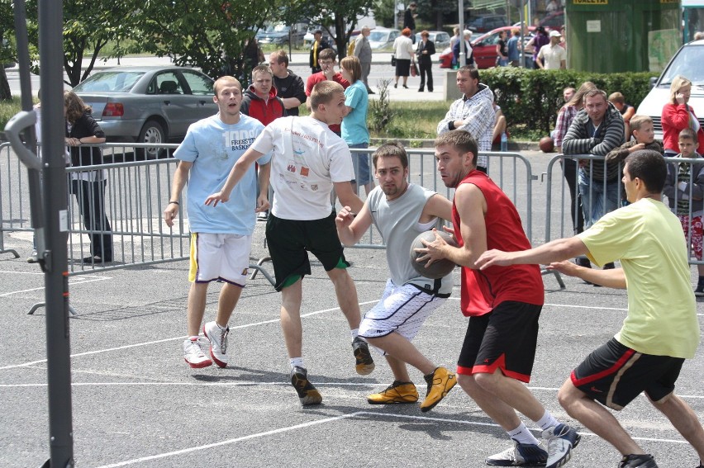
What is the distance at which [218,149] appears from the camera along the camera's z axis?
7508 millimetres

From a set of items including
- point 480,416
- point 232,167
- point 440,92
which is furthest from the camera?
point 440,92

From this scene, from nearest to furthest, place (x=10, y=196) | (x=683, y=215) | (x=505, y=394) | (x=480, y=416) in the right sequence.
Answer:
1. (x=505, y=394)
2. (x=480, y=416)
3. (x=683, y=215)
4. (x=10, y=196)

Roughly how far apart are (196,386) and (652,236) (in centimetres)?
324

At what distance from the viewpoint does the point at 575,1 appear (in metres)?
22.2

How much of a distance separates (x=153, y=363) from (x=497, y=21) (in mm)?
49088

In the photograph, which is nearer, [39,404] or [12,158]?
[39,404]

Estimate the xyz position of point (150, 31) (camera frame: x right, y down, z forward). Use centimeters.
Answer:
(-422, -424, 2281)

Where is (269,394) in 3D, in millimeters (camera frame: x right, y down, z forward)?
(-505, 985, 6688)

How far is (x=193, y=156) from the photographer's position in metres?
7.52

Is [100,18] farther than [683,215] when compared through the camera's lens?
Yes

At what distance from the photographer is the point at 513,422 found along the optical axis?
5.35m

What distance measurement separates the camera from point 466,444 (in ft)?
18.7

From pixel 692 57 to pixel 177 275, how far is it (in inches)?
366

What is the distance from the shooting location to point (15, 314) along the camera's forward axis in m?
8.87

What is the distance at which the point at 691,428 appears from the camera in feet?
16.4

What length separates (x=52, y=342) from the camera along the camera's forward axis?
13.7 ft

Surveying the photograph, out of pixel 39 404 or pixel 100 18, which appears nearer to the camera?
pixel 39 404

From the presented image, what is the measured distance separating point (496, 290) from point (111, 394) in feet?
8.76

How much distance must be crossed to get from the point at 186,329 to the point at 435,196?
2925mm

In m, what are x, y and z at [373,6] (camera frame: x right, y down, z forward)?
(0.54, -5.88, 28.05)

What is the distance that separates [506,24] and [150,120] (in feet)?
117

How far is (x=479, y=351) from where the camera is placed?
5254 mm
